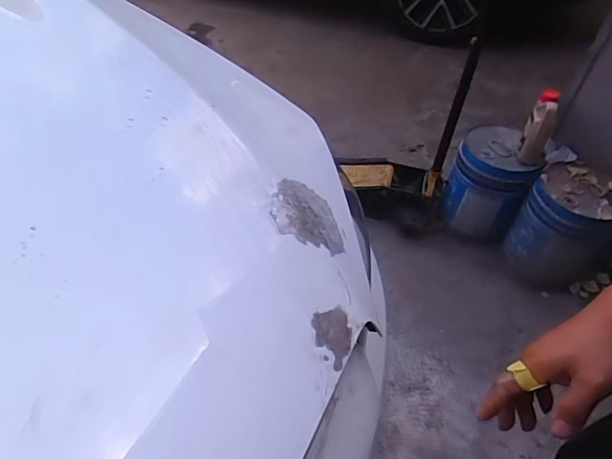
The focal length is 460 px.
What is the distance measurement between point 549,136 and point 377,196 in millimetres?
594

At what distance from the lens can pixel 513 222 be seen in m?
1.686

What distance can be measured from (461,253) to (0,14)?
1.520 m

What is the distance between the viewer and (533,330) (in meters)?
1.516

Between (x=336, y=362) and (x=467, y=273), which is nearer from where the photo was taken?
(x=336, y=362)

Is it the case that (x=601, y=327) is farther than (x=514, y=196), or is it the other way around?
(x=514, y=196)

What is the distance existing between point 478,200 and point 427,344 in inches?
22.56

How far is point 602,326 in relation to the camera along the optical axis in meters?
0.419

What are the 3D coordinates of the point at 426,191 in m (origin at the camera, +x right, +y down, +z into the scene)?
(0.458, -0.145, 1.775)

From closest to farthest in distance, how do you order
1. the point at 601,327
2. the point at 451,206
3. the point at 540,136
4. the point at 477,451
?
the point at 601,327, the point at 477,451, the point at 540,136, the point at 451,206

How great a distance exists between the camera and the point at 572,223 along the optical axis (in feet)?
4.957

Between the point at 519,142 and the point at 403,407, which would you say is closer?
the point at 403,407

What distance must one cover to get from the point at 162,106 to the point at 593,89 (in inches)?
53.90

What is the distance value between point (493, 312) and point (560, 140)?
1.980 ft

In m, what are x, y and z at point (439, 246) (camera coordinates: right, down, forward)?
(0.494, 0.063, 1.736)

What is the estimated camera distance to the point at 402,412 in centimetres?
132.0

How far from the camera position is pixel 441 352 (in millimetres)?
1460

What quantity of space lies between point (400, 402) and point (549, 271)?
0.751m

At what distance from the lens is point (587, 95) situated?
145.1 centimetres

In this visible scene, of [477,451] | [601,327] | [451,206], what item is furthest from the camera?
[451,206]

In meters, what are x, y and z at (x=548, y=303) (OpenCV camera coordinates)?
(0.794, 0.243, 1.558)

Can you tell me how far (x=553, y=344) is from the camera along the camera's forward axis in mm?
437

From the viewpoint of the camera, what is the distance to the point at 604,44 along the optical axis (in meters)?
1.349
